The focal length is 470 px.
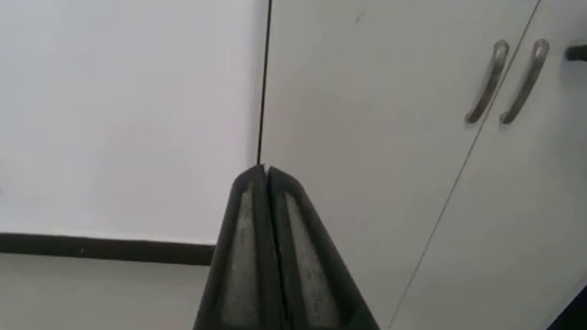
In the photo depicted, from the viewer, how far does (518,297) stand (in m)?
0.73

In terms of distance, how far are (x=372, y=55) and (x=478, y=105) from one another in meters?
0.12

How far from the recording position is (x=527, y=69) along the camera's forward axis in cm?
49.4

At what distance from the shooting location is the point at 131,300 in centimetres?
95.2

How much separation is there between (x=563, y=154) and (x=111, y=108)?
2.145ft

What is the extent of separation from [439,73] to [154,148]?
1.763ft

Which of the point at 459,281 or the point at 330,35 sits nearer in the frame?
the point at 330,35

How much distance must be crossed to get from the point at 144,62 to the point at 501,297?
65.2 centimetres

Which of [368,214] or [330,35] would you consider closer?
[330,35]

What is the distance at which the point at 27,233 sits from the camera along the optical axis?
964 millimetres

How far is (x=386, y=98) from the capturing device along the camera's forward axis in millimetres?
500

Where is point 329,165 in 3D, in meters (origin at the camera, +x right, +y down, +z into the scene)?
(0.039, 0.001, 0.550)

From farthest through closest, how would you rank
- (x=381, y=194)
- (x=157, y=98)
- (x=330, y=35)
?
1. (x=157, y=98)
2. (x=381, y=194)
3. (x=330, y=35)

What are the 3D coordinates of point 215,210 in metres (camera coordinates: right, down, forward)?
(-0.157, 0.090, 0.937)

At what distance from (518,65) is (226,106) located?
453 mm

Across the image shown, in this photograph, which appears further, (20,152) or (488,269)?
(20,152)

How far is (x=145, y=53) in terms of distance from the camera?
0.73m

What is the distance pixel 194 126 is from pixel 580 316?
2.575 feet

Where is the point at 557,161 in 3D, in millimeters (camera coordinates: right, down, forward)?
(289, -2, 567)

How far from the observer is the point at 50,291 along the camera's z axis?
37.00 inches

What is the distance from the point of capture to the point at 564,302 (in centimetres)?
73.2

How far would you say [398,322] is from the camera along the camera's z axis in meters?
0.78

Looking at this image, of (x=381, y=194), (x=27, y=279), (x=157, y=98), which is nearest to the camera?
(x=381, y=194)
